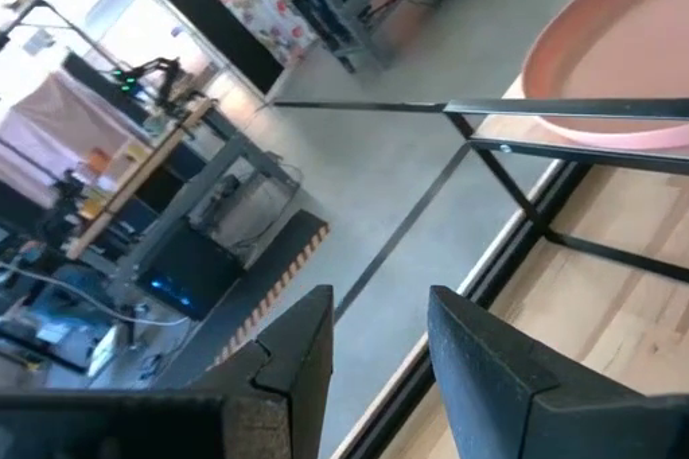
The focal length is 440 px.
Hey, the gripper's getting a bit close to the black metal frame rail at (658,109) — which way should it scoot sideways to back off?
left
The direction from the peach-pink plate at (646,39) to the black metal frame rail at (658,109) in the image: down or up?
down
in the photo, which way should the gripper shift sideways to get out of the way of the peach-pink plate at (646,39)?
left
